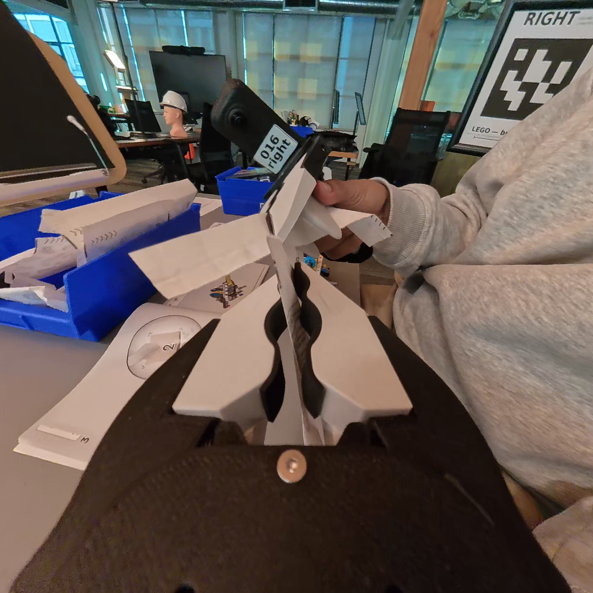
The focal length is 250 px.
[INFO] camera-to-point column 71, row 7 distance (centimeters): 485
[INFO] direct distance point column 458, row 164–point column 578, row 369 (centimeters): 476
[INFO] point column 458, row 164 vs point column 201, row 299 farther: point column 458, row 164
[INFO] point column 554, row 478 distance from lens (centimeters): 21
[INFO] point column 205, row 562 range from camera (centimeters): 4
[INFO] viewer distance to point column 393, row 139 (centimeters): 229
